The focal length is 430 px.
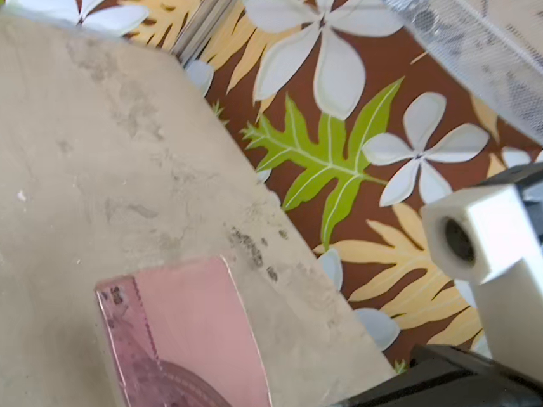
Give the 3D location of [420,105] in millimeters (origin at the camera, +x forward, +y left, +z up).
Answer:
(655, -190, 118)

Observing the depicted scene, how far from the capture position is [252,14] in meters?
0.75

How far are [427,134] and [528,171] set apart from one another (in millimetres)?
481

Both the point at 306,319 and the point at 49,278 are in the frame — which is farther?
the point at 306,319

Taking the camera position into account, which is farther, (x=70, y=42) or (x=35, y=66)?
(x=70, y=42)

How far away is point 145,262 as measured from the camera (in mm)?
369

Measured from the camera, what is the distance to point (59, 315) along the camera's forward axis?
0.27 meters

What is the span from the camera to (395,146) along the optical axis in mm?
671

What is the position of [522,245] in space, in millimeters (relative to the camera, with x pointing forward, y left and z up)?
(180, -89, -16)

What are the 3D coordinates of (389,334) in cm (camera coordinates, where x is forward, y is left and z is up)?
(69.6, -17.6, -19.4)

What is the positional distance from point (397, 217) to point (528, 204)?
1.654 ft

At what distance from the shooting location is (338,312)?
601mm

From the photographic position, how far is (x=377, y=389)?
0.20 metres

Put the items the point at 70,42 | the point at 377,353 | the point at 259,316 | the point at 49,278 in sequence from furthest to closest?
the point at 377,353, the point at 70,42, the point at 259,316, the point at 49,278

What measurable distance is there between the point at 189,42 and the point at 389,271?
1.608ft

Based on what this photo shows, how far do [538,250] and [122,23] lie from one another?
2.077ft

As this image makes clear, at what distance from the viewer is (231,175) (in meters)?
0.60

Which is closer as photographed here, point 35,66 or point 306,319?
point 35,66

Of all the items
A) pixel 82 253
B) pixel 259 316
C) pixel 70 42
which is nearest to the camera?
pixel 82 253

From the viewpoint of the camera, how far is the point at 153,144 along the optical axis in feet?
1.66

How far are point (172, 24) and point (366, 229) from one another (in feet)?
1.46

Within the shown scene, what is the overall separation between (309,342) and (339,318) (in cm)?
10.1

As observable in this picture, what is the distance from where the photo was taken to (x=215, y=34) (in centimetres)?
78.4
